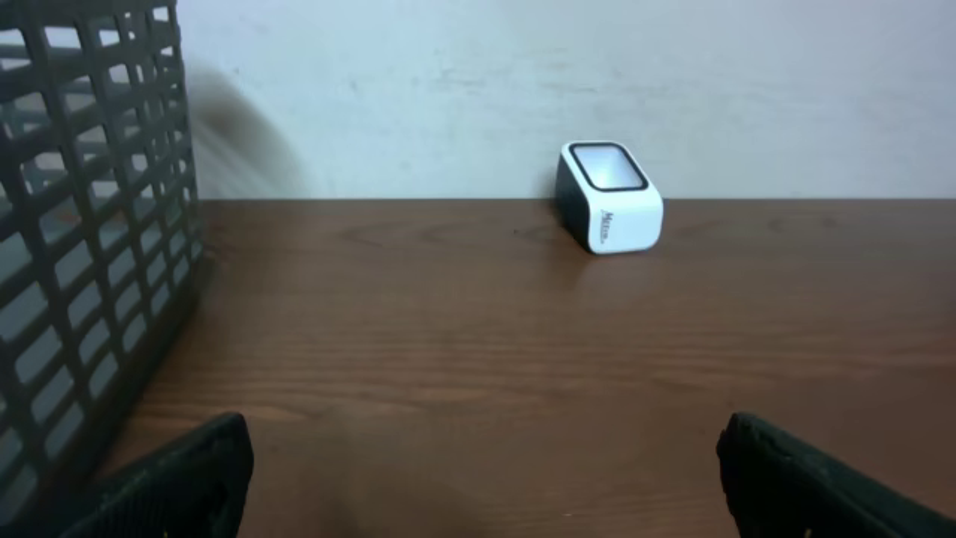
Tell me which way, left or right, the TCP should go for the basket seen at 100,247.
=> left
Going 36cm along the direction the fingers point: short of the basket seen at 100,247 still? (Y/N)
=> N
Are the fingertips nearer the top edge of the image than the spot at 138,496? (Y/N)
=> Y
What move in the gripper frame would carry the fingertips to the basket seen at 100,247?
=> left: 20.3cm, down: 2.9cm, forward: 16.4cm
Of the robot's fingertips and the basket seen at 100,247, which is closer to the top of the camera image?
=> the basket seen at 100,247
